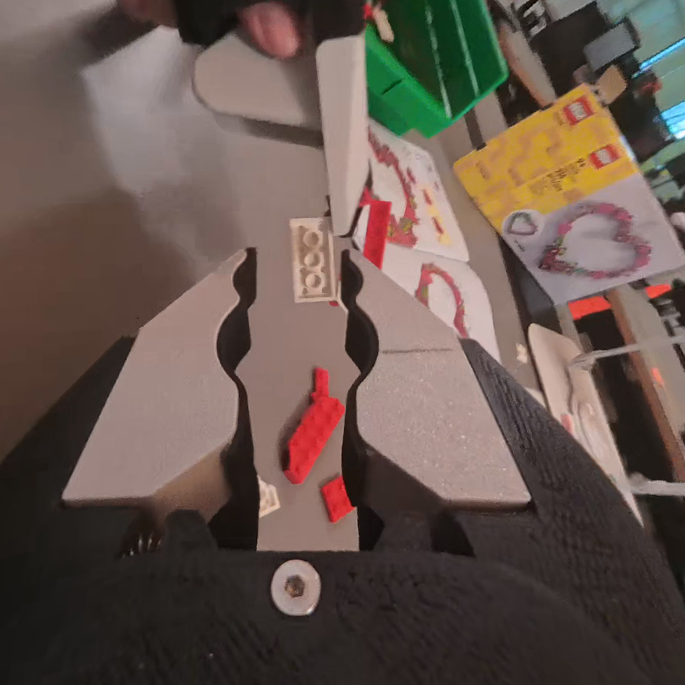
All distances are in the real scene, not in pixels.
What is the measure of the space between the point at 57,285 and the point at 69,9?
0.144 meters

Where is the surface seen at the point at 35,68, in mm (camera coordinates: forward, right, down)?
(156, -131, -117)

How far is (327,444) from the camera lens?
0.225 m

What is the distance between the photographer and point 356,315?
104mm

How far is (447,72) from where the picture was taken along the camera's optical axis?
0.383m

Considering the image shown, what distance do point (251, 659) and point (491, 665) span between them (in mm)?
25

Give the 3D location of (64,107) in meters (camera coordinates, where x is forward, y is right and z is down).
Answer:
(0.161, -0.121, -0.102)

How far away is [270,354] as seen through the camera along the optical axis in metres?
0.211

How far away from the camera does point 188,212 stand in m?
0.196

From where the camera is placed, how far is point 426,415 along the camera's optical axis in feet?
0.264

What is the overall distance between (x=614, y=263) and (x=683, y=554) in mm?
1317

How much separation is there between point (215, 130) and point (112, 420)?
205 mm

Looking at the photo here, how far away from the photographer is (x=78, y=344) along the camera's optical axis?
146 mm

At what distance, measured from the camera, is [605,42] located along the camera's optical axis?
3.061m

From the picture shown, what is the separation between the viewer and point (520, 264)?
544mm

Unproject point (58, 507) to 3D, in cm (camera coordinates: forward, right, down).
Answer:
(6.2, -4.2, 2.4)

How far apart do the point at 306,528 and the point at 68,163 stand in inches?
7.38
